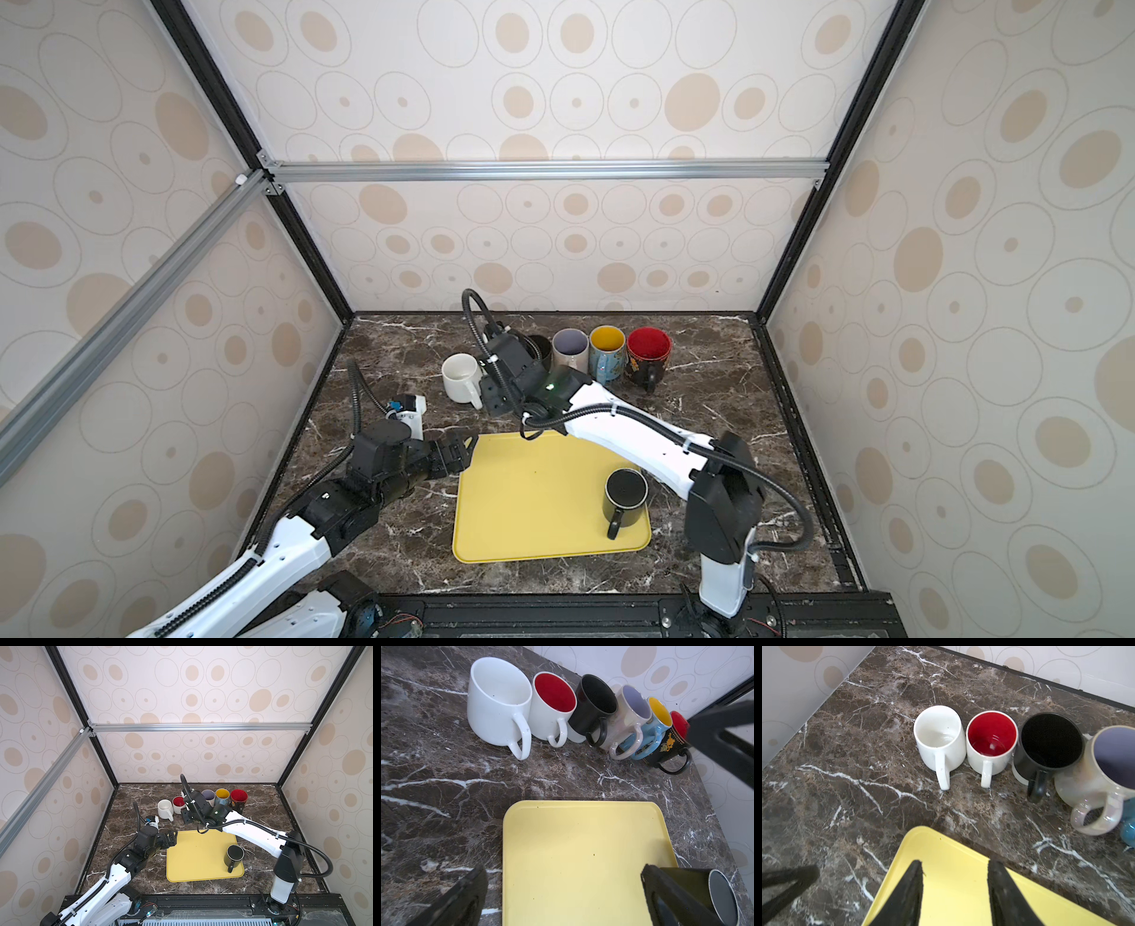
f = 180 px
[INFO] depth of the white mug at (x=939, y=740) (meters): 0.360
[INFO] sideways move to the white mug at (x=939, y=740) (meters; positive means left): 0.028
